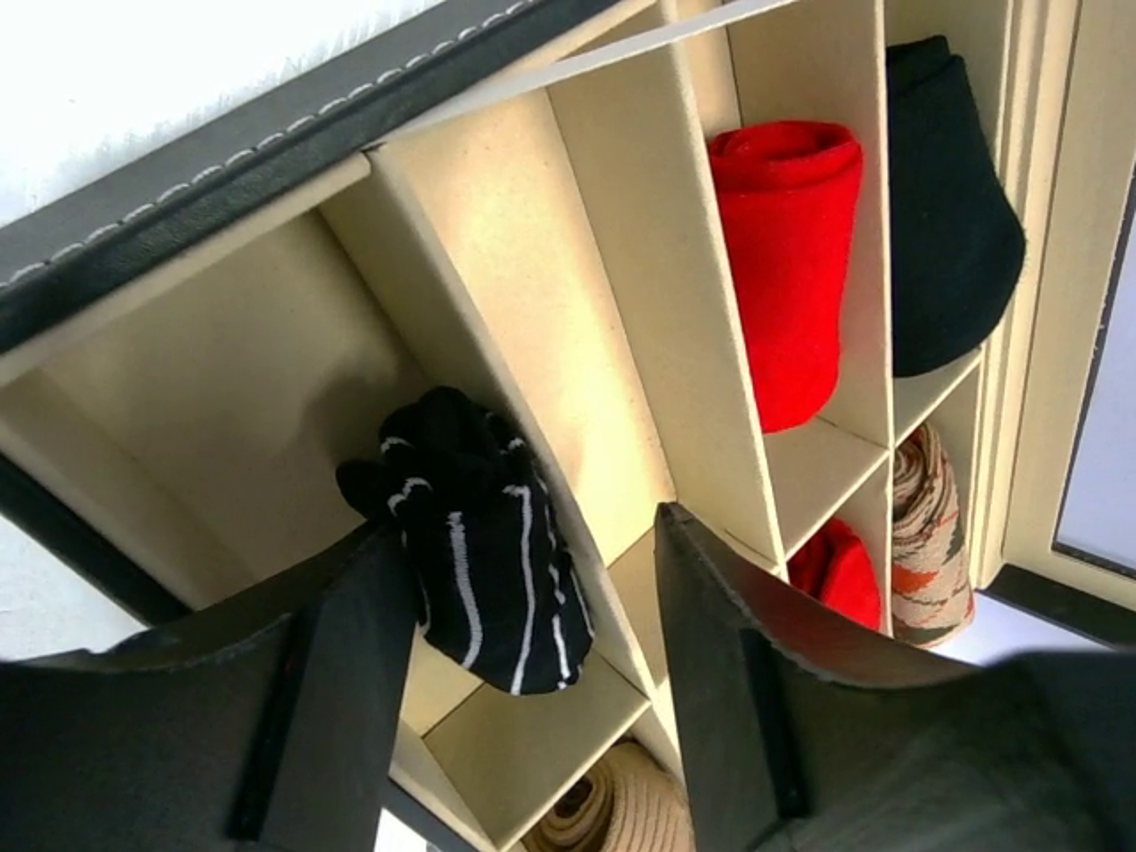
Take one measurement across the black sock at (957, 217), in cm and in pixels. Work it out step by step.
True span ≈ 8.4 cm
Endpoints: (954, 53), (960, 357)
Span in pixels = √((960 - 954)² + (357 - 53)²) = 304 px
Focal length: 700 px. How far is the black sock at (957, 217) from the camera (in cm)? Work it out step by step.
Distance from the camera = focal length · true span / span in pixels = 700 · 8.4 / 304 = 19.3 cm
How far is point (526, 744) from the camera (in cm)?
19.8
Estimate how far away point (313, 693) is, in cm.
8.6
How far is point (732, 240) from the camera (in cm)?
16.3
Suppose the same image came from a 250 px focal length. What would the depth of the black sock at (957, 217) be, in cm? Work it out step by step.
Distance from the camera = focal length · true span / span in pixels = 250 · 8.4 / 304 = 6.9 cm
